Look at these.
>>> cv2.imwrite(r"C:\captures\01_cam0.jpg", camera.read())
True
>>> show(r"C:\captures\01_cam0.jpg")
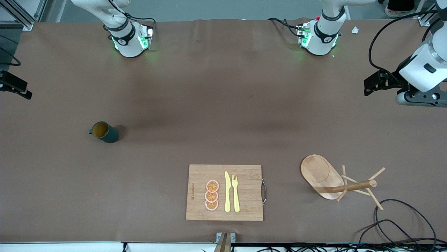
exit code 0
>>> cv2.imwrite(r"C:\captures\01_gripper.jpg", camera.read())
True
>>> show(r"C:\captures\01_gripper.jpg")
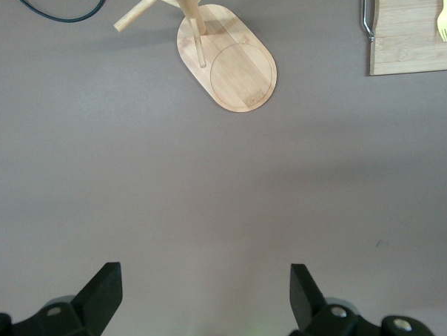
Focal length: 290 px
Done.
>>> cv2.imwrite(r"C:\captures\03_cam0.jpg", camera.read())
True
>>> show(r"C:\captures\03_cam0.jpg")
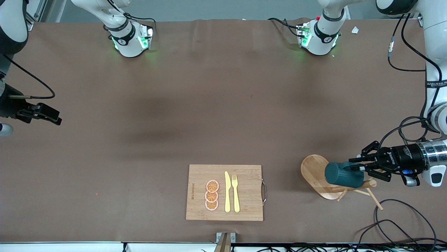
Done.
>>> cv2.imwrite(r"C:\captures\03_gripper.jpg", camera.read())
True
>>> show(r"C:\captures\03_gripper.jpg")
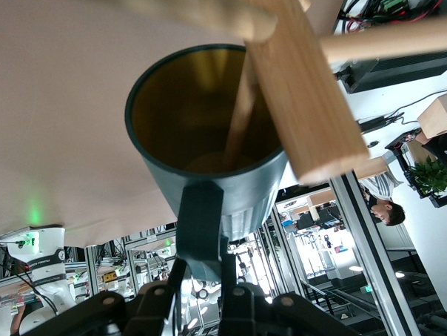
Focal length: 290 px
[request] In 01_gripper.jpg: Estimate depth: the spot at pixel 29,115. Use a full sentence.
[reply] The spot at pixel 29,115 appears at a camera distance of 59.5 centimeters.
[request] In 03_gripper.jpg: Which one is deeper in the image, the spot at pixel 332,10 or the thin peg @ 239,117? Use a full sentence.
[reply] Of the thin peg @ 239,117 and the spot at pixel 332,10, the one with the larger depth is the spot at pixel 332,10.
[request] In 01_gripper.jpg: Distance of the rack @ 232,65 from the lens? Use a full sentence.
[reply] Looking through the camera, the rack @ 232,65 is about 55.4 centimeters away.
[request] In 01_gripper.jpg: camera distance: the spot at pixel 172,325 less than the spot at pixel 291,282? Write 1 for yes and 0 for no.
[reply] 0
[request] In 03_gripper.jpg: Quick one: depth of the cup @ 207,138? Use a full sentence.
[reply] The photo places the cup @ 207,138 at a depth of 18.5 centimeters.
